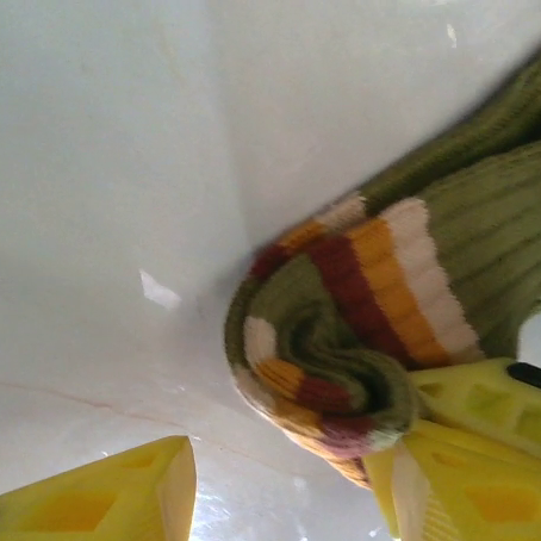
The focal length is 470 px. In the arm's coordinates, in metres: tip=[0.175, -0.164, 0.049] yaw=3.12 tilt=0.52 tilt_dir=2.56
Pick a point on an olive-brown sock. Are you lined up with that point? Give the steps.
Olive-brown sock: pixel (476, 228)
Going straight down, the gripper lands at: (231, 344)
Error right in the picture ≈ 0.059 m
Error up in the picture ≈ 0.024 m
Picture right, in the arm's axes = (cos(yaw), sin(yaw)) = (cos(3.12), sin(3.12)) = (-1.000, 0.022)
Picture up, in the arm's axes = (-sin(yaw), cos(yaw)) = (-0.022, -1.000)
Move = error right * picture right + error up * picture up = 0.059 * (-1.000, 0.022) + 0.024 * (-0.022, -1.000) = (-0.060, -0.023) m
Target = tip + move = (0.175, -0.164) + (-0.060, -0.023) = (0.115, -0.187) m
Distance to move = sqrt((-0.060)^2 + (-0.023)^2) = 0.064 m
Lined up (within 0.02 m)? 0.064 >= 0.02, so no
